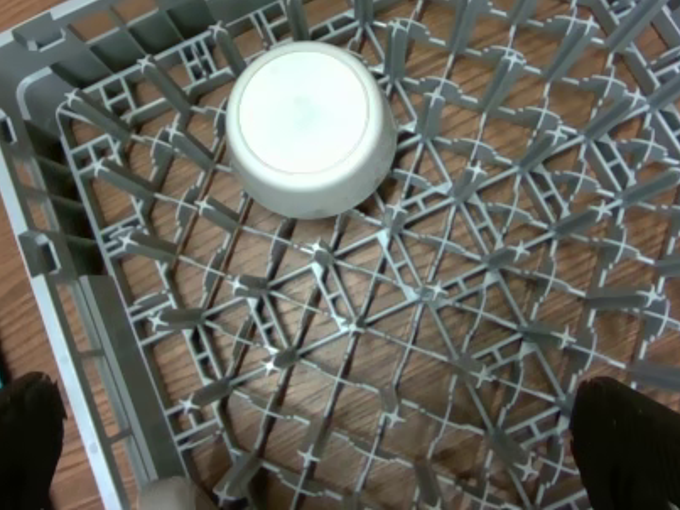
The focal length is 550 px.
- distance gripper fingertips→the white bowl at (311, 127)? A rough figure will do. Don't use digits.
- ten inches
